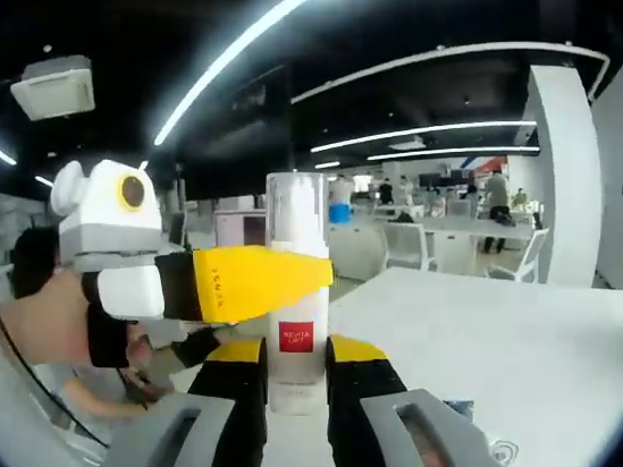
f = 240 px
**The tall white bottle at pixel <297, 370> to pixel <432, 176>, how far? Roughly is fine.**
585 cm

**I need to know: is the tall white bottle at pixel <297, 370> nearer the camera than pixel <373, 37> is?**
Yes

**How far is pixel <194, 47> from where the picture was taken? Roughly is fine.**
164 cm

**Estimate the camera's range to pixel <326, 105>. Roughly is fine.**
367 cm

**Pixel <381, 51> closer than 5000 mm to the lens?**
Yes

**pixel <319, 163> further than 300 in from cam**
No

